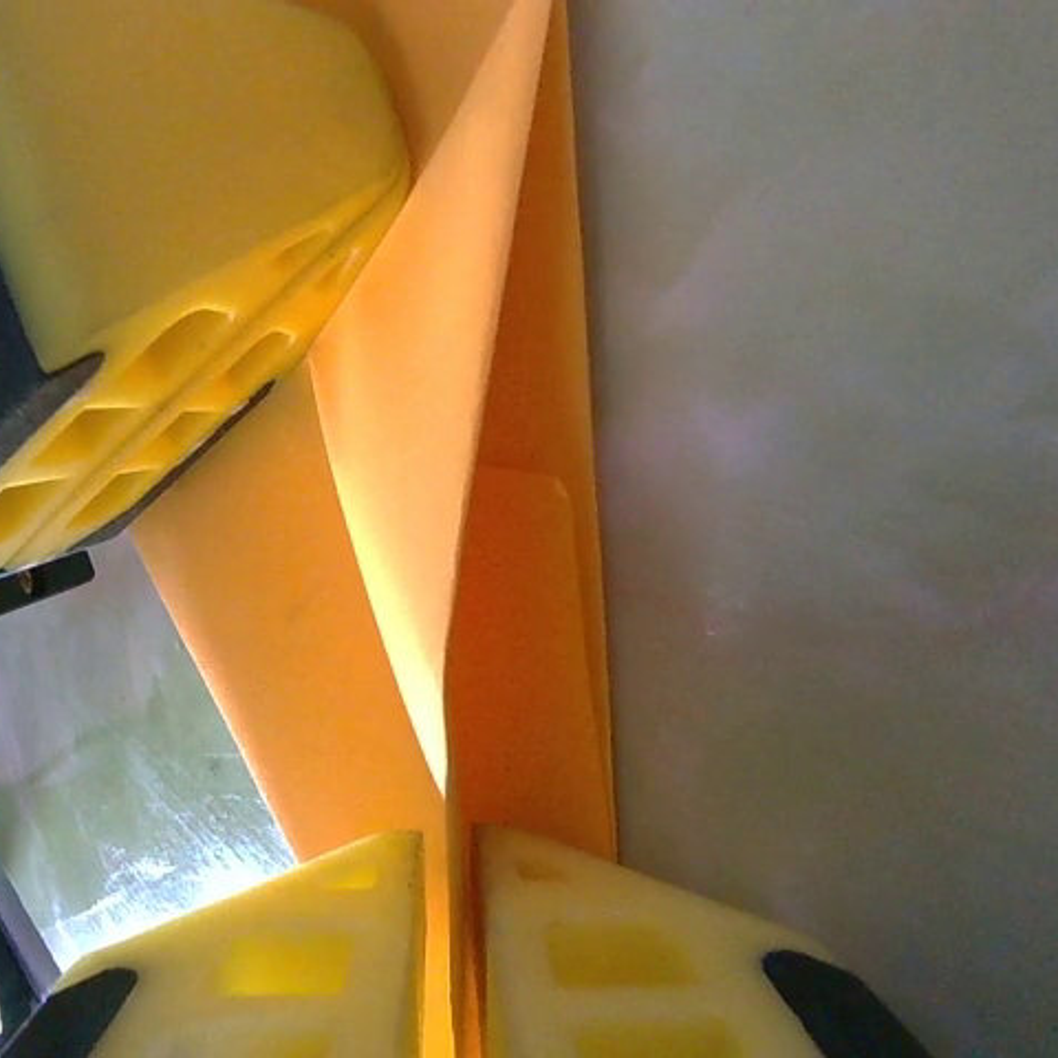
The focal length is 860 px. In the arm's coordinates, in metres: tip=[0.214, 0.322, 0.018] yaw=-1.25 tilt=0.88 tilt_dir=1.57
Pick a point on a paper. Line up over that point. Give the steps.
Paper: pixel (408, 441)
Spot straight below the gripper: (447, 866)
Offset right in the picture ≈ -0.006 m
Offset up in the picture ≈ 0.046 m
Picture right, in the arm's axes = (cos(yaw), sin(yaw)) = (cos(-1.25), sin(-1.25)) = (0.315, -0.949)
Picture up, in the arm's axes = (-sin(yaw), cos(yaw)) = (0.949, 0.315)
Move = offset right * picture right + offset up * picture up = -0.006 * (0.315, -0.949) + 0.046 * (0.949, 0.315) = (0.042, 0.020) m
New position = tip + move = (0.214, 0.322) + (0.042, 0.020) = (0.256, 0.342) m
Length of the move = sqrt(0.042^2 + 0.020^2) = 0.047 m
Lined up before the move (within 0.02 m)? 0.047 >= 0.02, so no
